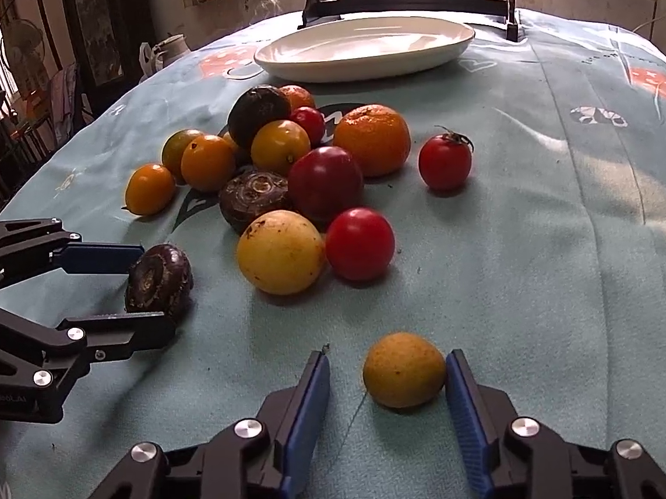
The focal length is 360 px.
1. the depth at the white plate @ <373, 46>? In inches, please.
15.6 inches
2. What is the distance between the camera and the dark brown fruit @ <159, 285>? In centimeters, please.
14.0 centimeters
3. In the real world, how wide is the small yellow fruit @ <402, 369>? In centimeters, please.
2.6 centimeters
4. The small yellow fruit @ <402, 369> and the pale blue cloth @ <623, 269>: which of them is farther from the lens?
the pale blue cloth
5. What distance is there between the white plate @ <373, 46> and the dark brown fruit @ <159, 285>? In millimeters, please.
401 millimeters
